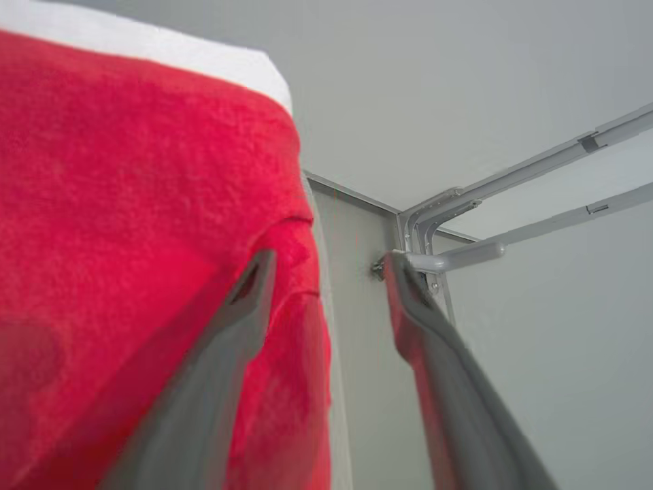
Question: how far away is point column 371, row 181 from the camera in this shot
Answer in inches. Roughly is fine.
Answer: 29

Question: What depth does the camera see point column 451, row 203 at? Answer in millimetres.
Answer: 799

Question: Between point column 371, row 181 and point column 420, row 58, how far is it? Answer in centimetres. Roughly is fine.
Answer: 30

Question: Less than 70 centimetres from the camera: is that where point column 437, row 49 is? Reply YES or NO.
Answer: YES.

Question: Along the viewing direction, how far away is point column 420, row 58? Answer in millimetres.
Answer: 474

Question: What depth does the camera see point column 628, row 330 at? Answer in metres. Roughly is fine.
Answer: 0.60

